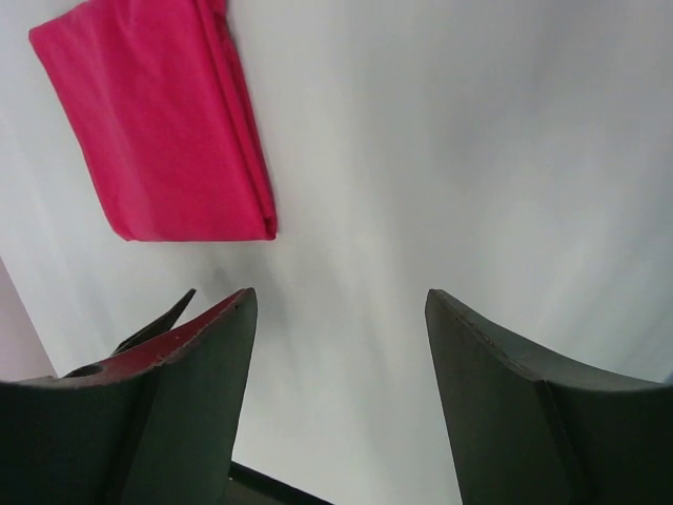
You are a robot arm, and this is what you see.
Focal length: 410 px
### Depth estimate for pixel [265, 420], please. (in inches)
18.0 inches

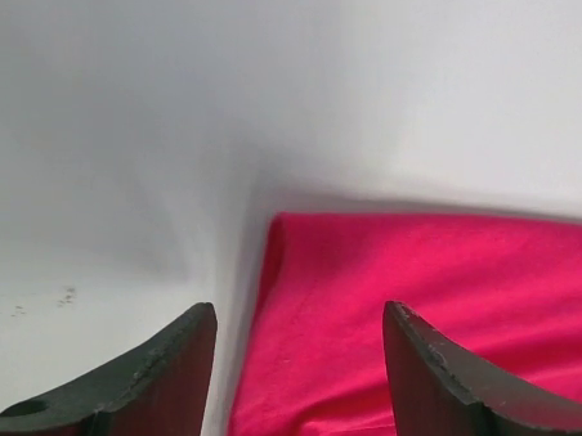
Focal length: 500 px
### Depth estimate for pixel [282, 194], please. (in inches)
6.2 inches

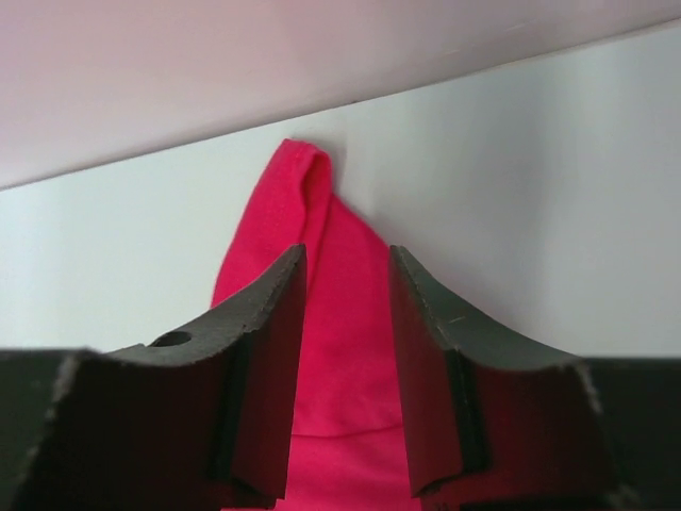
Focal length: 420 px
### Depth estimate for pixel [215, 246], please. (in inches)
9.3 inches

